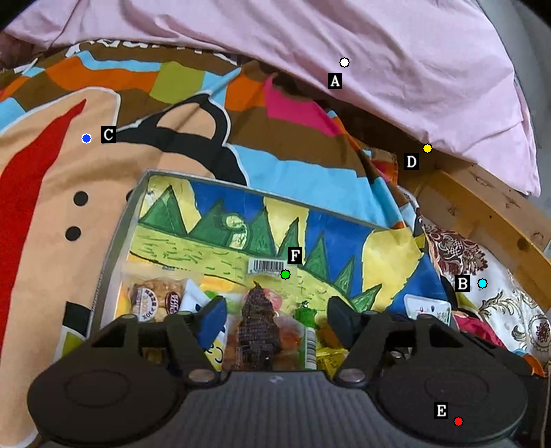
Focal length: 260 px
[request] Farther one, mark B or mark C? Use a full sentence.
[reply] Of the pair mark B and mark C, the one farther out is mark B.
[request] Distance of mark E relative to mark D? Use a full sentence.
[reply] The estimated distance from mark E to mark D is 68.7 cm.
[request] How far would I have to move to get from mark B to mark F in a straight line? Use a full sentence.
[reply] The distance from mark B to mark F is 35.9 cm.
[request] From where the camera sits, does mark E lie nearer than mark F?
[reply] Yes
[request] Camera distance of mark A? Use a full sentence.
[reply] Mark A appears at a camera distance of 37.5 cm.
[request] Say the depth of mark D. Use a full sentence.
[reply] The camera depth at mark D is 55.2 cm.
